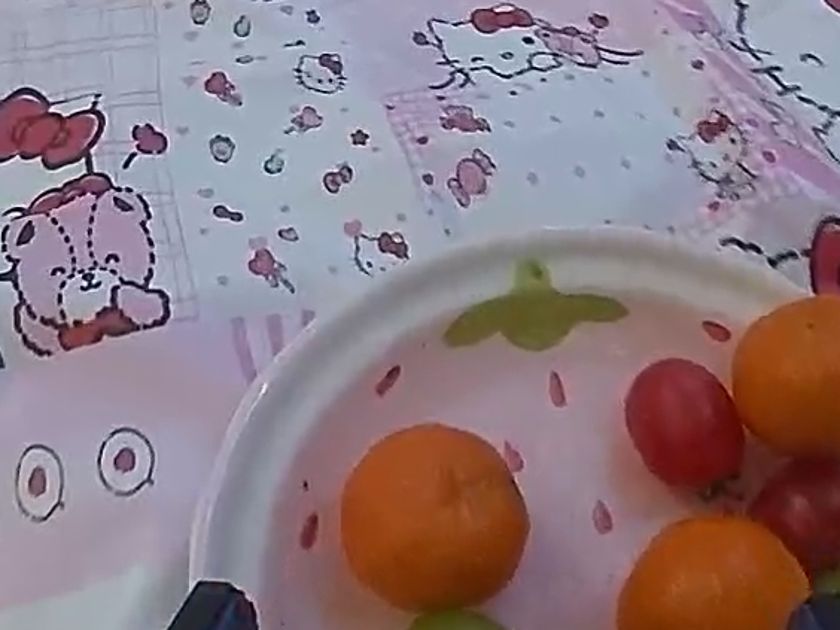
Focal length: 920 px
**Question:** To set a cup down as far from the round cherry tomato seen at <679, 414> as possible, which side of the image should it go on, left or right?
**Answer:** left

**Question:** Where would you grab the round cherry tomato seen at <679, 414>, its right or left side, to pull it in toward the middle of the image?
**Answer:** left

